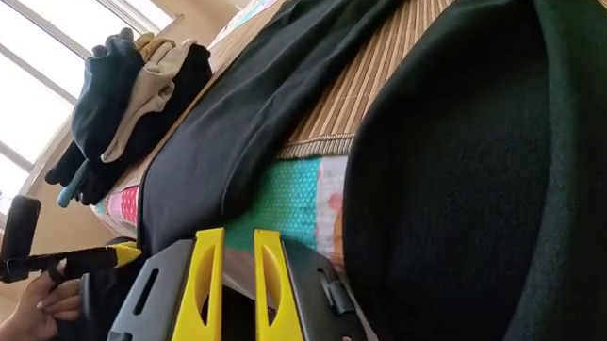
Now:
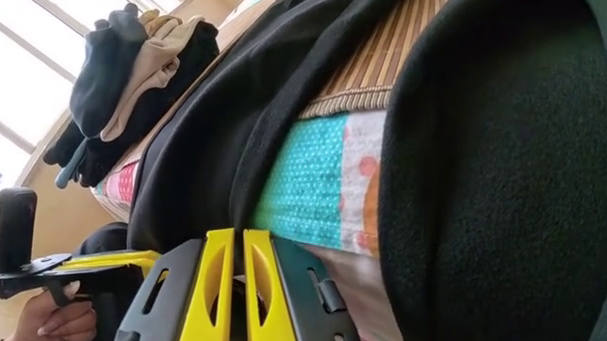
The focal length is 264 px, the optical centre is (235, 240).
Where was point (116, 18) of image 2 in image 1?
[113, 44]
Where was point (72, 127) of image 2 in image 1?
[72, 148]
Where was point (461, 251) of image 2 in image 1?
[407, 268]
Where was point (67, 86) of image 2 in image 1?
[65, 104]
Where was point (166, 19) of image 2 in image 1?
[160, 42]
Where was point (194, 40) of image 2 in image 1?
[188, 63]
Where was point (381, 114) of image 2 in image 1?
[346, 158]
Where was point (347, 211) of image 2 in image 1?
[320, 237]
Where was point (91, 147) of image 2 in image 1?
[92, 168]
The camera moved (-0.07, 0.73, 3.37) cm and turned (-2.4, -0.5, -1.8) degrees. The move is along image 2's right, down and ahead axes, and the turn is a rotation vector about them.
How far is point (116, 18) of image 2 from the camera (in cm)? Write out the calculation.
In image 1: (113, 44)
Lens distortion: too large to triangulate
Depth by eye ~ 41.2 cm
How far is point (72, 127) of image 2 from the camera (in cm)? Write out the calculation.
In image 1: (72, 148)
Lens distortion: too large to triangulate
Depth by eye ~ 64.2 cm
